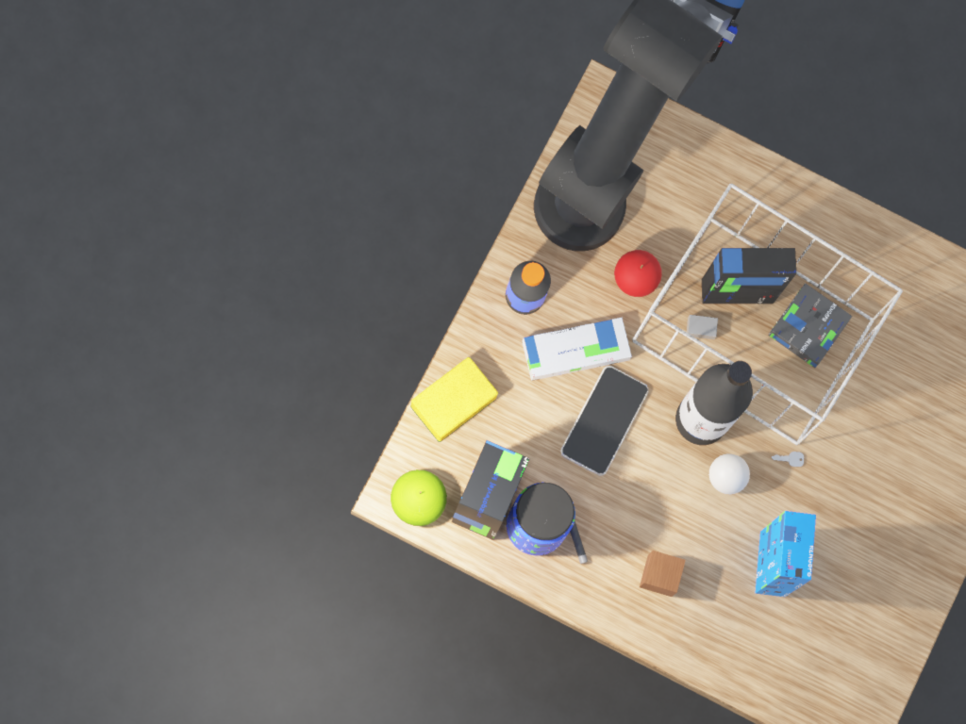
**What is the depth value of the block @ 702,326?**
11.3 ft

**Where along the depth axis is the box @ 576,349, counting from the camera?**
11.2 ft

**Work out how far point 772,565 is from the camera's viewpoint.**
10.7 ft

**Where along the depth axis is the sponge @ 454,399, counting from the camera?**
11.0 ft

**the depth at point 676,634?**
11.0 ft

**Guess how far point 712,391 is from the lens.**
10.5 ft

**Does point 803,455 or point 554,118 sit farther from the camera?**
point 554,118

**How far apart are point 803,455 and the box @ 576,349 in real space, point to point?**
1.2 ft

